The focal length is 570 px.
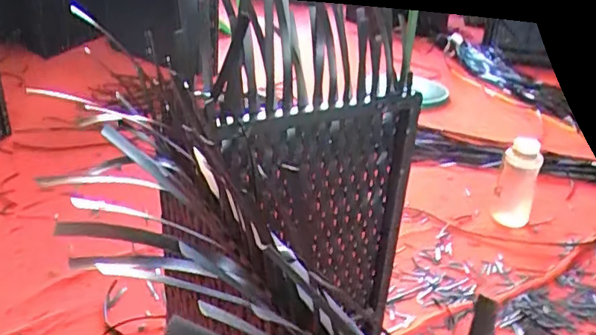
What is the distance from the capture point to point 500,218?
1629mm

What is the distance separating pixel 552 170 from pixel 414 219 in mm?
742

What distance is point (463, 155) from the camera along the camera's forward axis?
6.737ft

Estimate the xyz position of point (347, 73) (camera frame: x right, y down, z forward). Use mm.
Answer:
(50, -96, 581)

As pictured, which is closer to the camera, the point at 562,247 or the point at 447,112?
the point at 562,247

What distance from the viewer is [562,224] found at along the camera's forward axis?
5.471ft

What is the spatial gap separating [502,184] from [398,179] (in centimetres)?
104.8

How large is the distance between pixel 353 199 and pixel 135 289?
708 millimetres

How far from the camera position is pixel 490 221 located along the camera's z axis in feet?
5.36

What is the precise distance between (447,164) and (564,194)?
1.273 ft

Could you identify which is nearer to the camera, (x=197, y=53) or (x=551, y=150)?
(x=197, y=53)

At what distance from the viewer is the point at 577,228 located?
5.451ft

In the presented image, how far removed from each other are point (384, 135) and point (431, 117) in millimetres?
1955

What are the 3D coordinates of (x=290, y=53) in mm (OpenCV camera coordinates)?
(-7, -108, 539)

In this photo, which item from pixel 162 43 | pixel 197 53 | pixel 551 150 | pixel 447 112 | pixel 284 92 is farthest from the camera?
pixel 447 112

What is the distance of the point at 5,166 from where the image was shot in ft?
5.55

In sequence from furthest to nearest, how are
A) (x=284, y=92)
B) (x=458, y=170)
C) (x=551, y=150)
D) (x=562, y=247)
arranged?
(x=551, y=150), (x=458, y=170), (x=562, y=247), (x=284, y=92)

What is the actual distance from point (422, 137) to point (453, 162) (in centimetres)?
14.5

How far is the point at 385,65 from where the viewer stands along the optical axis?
607mm

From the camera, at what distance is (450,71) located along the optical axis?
9.370 feet

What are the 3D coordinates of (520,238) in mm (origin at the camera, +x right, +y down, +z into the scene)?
(607, 194, 1560)

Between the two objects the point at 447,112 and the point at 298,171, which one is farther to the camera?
the point at 447,112

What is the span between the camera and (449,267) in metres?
1.42
